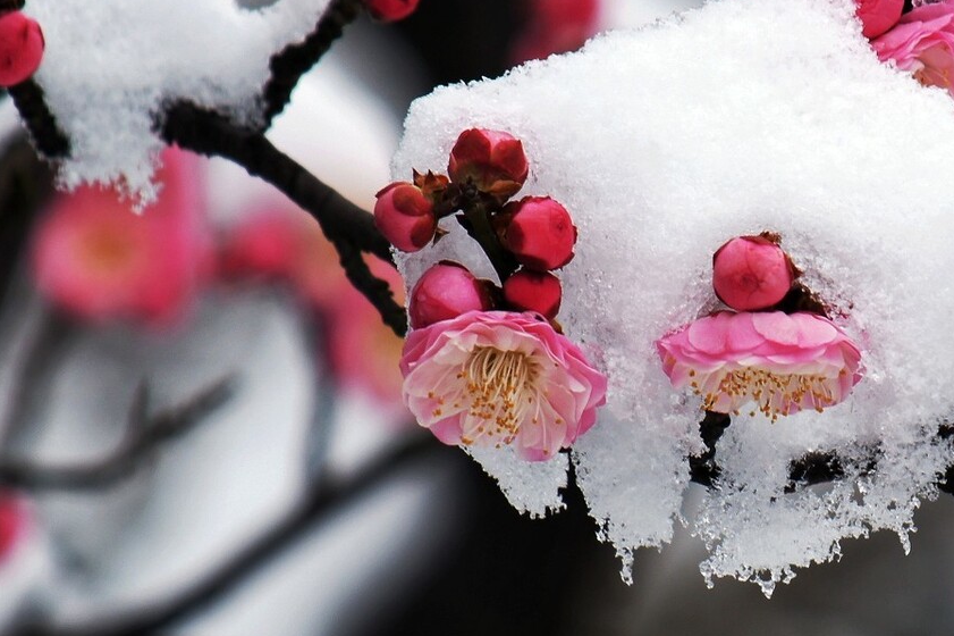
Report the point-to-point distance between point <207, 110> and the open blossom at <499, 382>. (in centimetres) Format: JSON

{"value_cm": 5.7}

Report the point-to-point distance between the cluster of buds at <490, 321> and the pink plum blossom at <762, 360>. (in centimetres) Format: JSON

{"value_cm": 2.9}

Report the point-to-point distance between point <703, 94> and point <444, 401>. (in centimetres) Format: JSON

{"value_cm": 4.7}

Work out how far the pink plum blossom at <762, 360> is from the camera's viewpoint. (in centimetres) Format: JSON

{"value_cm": 16.7}

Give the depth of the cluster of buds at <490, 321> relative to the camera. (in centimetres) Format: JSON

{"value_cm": 17.1}

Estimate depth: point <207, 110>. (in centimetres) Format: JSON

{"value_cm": 20.8}

